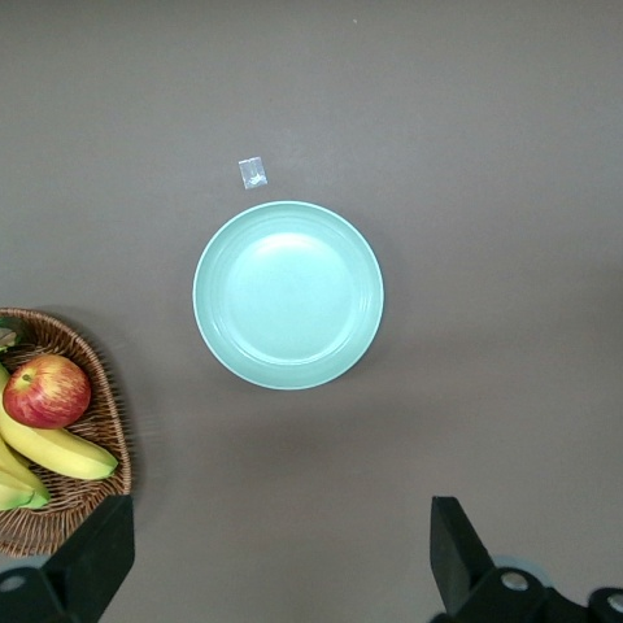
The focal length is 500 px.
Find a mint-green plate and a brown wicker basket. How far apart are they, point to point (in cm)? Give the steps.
Mint-green plate: at (287, 284), depth ~ 54.2 cm
Brown wicker basket: at (18, 532), depth ~ 56.0 cm
Offset in the image plane ~ 41.1 cm
Depth offset = 56.0 - 54.2 = 1.8 cm
Straight-line distance = sqrt(offset in the image plane**2 + depth offset**2) = sqrt(41.1**2 + 1.8**2) = 41.1 cm
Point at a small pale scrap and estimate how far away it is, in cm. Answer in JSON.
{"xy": [252, 169], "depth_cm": 53.2}
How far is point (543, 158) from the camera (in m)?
0.533
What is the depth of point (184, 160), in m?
0.530
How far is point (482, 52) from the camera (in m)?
0.520
